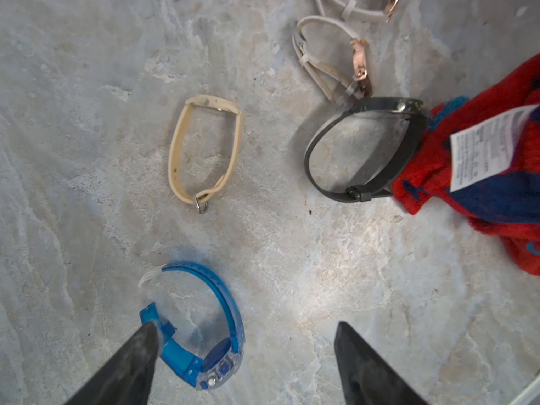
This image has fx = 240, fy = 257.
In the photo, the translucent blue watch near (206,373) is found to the left of the gripper.
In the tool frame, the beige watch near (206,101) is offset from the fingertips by 2.7cm left, 7.0cm up and 10.0cm forward.
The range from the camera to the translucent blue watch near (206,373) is 16.7cm.
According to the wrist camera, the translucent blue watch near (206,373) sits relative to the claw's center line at 9.1cm down.
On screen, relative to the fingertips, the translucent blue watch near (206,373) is lower.
